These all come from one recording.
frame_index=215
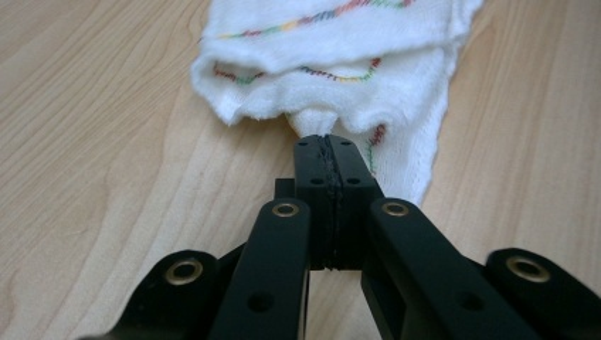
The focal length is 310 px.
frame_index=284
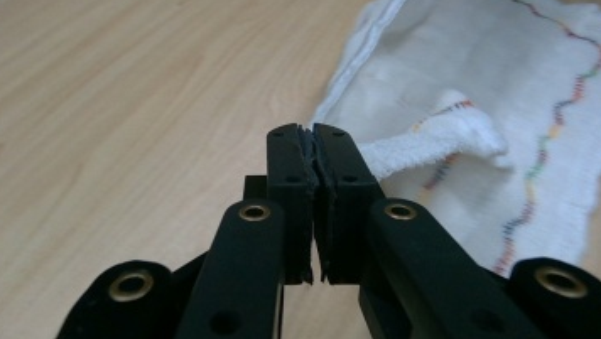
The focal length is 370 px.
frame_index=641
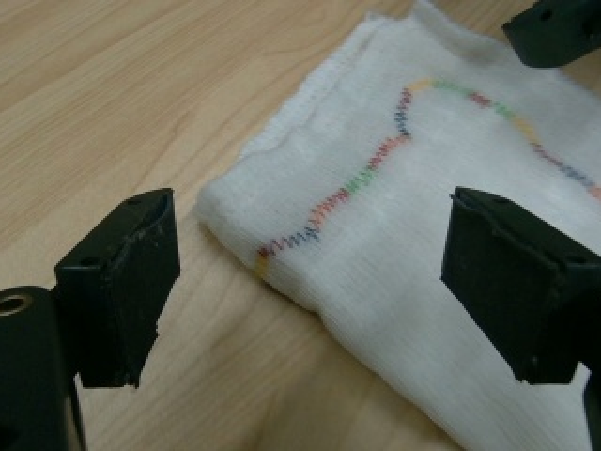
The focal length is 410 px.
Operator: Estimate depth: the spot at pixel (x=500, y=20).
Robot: 19.5 cm
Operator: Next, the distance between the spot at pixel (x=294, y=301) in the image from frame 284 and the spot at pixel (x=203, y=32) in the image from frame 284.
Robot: 21.5 cm
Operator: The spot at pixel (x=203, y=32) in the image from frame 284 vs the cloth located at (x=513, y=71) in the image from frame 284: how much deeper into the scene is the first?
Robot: 3.8 cm
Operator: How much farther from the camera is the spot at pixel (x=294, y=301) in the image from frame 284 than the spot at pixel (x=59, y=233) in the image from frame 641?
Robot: 3.6 cm
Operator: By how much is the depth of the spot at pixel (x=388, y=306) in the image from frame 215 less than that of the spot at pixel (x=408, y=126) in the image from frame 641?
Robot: 8.8 cm
